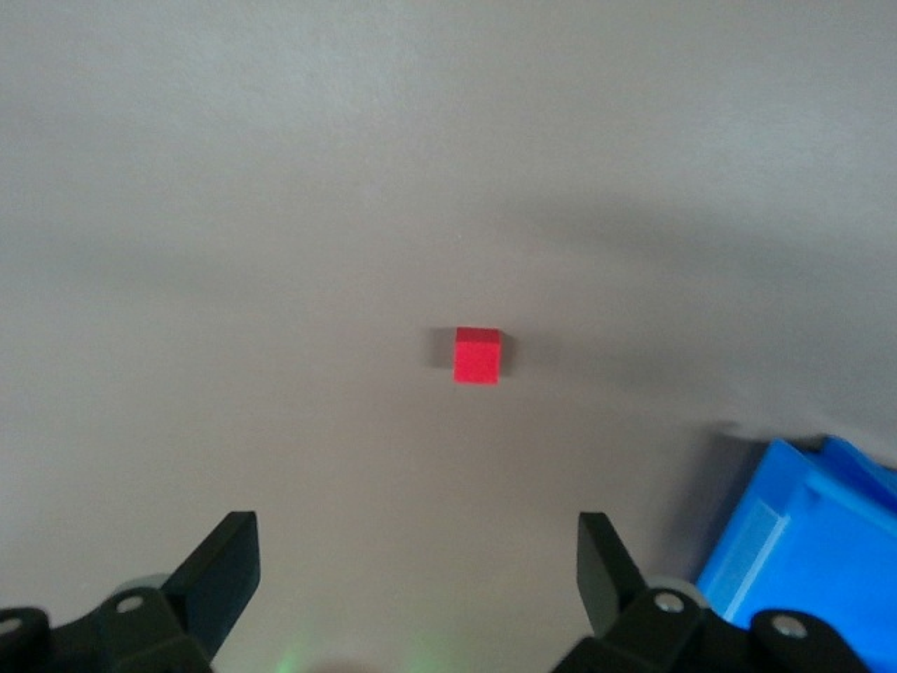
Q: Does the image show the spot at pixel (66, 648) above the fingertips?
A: No.
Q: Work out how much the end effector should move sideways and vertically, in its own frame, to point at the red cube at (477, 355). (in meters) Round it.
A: 0.03 m right; 0.03 m up.
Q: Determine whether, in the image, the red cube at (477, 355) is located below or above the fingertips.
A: Above.
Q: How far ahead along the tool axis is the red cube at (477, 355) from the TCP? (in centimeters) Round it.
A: 25 cm.
